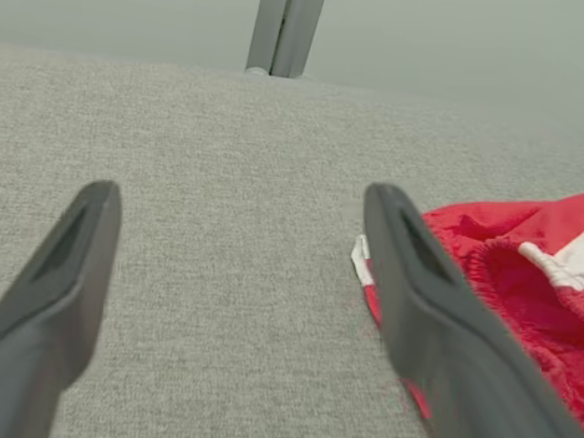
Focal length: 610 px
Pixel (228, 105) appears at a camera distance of 15 inches.
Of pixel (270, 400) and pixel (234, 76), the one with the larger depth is pixel (234, 76).
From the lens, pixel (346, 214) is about 12 inches away.
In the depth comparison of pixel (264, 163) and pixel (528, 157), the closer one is pixel (264, 163).
